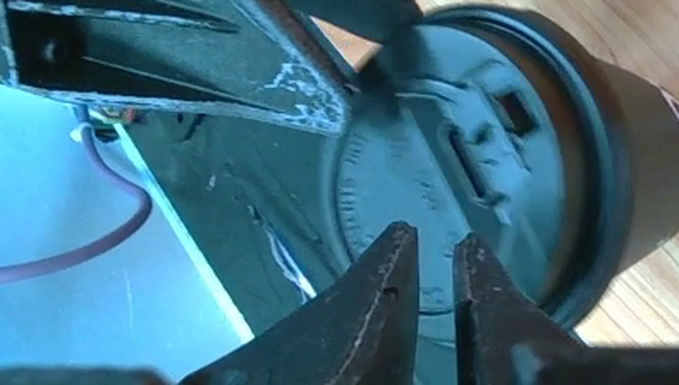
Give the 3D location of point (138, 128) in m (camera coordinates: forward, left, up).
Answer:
(0.487, 0.123, 0.041)

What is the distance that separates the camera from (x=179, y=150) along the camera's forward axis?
0.455 metres

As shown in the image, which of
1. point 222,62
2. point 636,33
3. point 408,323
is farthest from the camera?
point 636,33

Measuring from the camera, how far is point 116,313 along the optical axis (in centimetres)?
52.6

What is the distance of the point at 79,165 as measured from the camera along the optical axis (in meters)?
0.543

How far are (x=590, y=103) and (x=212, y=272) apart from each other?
319 mm

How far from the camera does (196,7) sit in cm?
17.7

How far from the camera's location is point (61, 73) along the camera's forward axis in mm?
193

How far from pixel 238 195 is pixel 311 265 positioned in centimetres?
6.4

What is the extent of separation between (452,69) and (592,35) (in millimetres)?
126

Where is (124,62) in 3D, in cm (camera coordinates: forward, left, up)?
(19.5, 5.3, 3.3)

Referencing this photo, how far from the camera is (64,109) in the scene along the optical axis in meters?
0.552

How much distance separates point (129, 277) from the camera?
20.11 inches

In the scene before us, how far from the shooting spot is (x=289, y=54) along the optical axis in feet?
0.578

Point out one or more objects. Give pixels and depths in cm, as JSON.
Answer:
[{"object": "lid", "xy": [464, 165], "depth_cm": 17.1}]

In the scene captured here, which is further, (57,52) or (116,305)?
(116,305)

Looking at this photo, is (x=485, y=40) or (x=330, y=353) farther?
(x=485, y=40)

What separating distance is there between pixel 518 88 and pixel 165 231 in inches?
13.88
